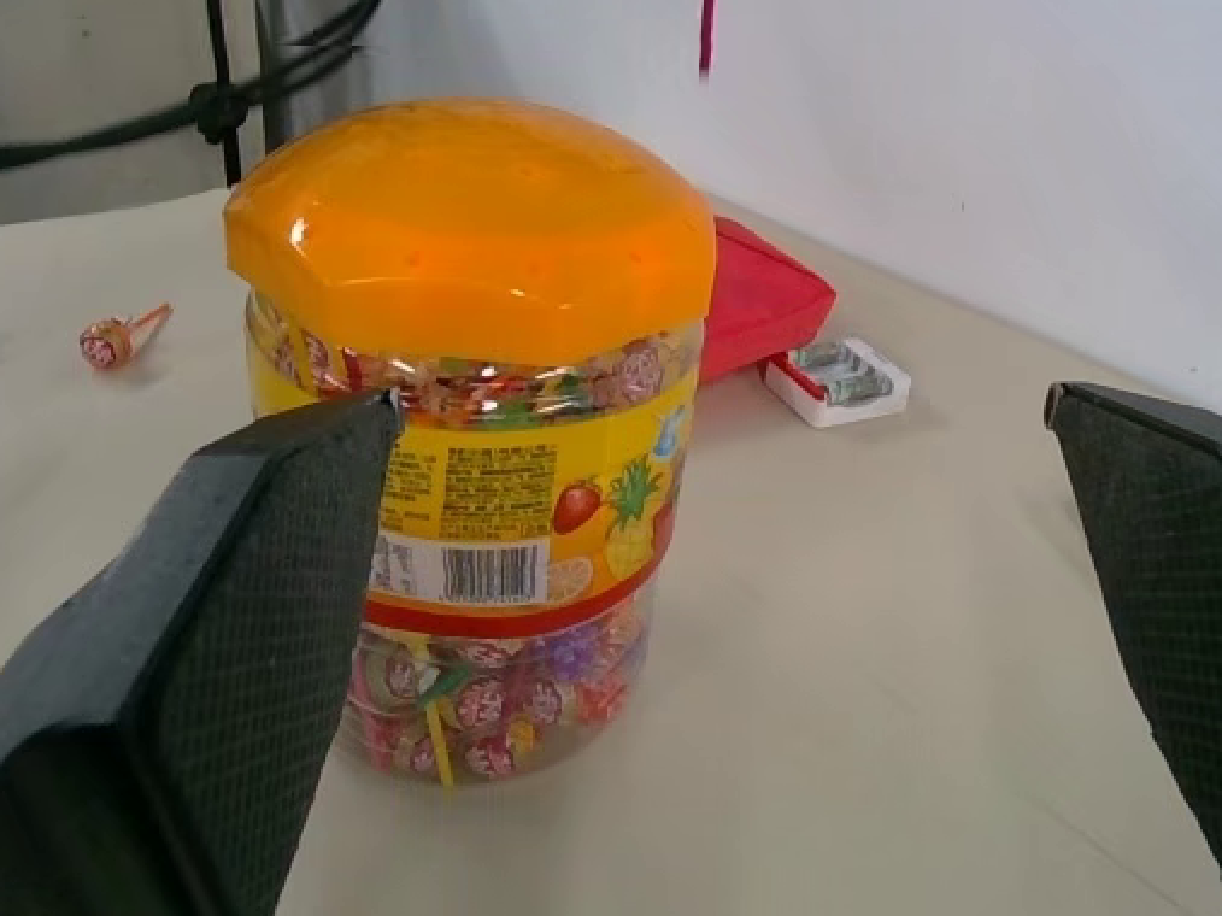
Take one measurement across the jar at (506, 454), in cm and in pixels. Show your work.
Physical size: about 23.0 cm
Opposite edges: (447, 102), (558, 758)
Size in the image = sqrt((558 - 447)^2 + (758 - 102)^2) = 665 px
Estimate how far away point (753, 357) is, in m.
0.599
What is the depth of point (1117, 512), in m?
0.088
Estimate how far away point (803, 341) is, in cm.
62.0
